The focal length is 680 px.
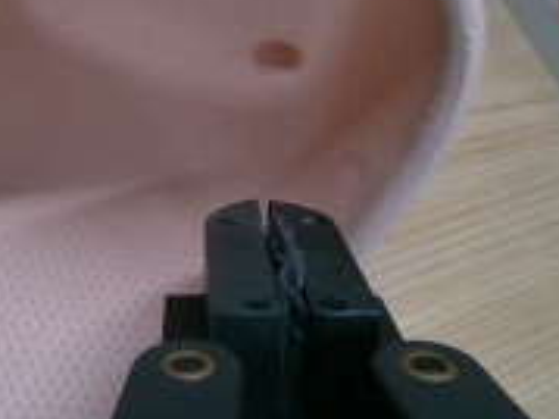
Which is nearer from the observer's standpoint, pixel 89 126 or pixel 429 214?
pixel 89 126

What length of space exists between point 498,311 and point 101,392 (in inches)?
3.82

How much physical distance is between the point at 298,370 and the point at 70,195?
0.221ft

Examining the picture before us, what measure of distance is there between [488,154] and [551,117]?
0.085ft

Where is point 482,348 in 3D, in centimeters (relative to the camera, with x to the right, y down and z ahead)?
(4.5, 3.2, 15.9)

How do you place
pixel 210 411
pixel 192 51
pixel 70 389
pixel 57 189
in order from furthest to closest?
pixel 192 51 → pixel 57 189 → pixel 70 389 → pixel 210 411

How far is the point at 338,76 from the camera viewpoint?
0.148 meters

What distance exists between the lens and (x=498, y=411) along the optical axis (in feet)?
0.224

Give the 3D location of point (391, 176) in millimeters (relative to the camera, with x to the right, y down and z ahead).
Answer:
(21, -6, 134)

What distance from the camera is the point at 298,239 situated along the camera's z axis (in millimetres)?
101

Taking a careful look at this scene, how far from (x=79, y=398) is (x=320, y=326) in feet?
0.161

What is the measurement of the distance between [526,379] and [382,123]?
7.1 cm

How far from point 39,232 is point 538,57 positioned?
0.149 m

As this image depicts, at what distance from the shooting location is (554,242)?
0.584 feet

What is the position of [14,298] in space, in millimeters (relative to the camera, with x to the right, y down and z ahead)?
(-46, 15, 113)

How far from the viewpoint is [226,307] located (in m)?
0.082

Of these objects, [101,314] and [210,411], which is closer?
[210,411]

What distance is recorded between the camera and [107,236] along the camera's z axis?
0.422 ft

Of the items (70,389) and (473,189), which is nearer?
(70,389)

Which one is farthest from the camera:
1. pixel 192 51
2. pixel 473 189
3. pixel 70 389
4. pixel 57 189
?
pixel 473 189

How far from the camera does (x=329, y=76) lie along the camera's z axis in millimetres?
151

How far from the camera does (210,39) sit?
0.153m

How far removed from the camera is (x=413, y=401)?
6.9 centimetres
